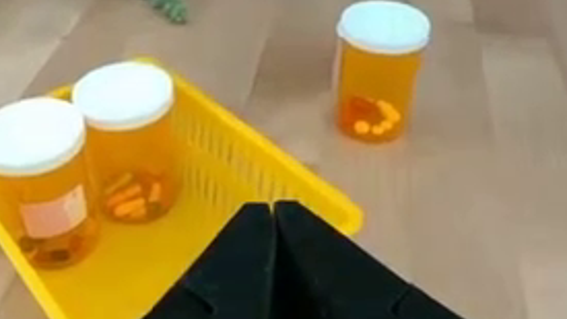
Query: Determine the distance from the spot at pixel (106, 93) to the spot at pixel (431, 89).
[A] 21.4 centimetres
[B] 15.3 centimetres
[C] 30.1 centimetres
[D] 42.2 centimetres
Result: A
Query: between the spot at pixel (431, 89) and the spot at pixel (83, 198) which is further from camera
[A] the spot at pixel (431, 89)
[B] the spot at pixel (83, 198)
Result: A
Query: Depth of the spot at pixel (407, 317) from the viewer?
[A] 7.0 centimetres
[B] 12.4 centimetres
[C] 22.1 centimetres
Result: A
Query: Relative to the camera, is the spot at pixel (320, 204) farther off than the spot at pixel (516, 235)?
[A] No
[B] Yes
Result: A
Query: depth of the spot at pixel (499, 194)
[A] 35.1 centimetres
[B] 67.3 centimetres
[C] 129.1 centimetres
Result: A
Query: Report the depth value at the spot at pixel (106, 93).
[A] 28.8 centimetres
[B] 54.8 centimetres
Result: A
